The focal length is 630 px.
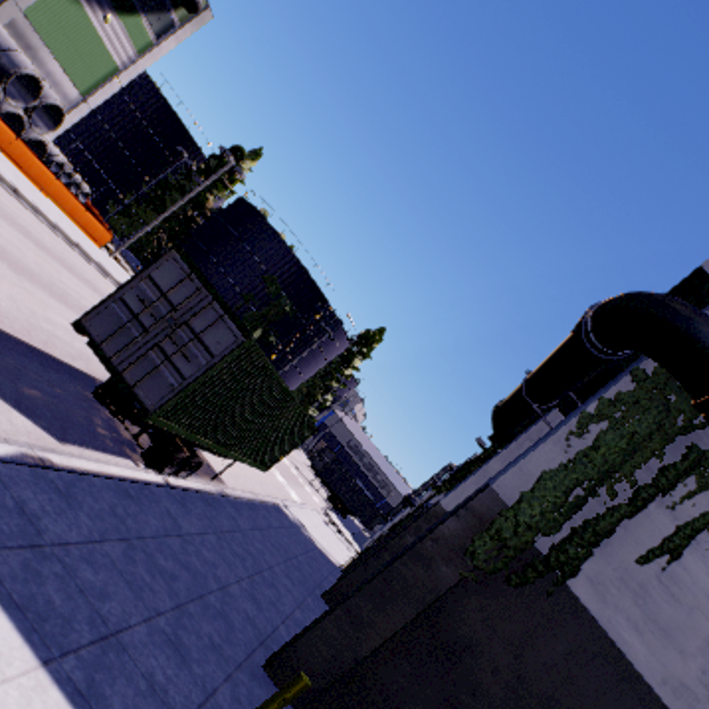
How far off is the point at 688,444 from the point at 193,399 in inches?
356

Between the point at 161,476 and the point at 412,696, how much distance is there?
686cm

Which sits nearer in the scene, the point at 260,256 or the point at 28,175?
the point at 28,175

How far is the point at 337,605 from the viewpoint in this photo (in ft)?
33.3

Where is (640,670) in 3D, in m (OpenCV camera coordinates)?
(4.94, 5.45, 10.06)

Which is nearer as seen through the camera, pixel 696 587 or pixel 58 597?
pixel 58 597

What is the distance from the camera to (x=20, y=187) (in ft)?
92.2

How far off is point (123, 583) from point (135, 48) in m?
43.4

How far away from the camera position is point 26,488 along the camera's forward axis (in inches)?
298

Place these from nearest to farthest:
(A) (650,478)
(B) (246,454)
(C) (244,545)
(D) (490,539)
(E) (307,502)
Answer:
(D) (490,539), (A) (650,478), (C) (244,545), (B) (246,454), (E) (307,502)

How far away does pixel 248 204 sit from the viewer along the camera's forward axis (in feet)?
210

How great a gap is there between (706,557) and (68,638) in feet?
33.2

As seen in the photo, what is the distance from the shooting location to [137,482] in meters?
11.6

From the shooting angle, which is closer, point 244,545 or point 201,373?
point 201,373

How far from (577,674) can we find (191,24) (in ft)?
151

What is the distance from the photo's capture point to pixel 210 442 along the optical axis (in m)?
14.8

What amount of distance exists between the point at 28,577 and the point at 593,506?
349 inches

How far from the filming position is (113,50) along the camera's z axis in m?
43.0

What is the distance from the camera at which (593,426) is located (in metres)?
10.7

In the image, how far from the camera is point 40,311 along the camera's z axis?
16173 mm

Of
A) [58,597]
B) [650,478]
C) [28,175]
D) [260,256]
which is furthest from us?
[260,256]

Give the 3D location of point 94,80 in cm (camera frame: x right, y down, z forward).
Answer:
(-1624, -1657, 4356)

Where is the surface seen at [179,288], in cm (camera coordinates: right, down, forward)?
(-313, -107, 1179)
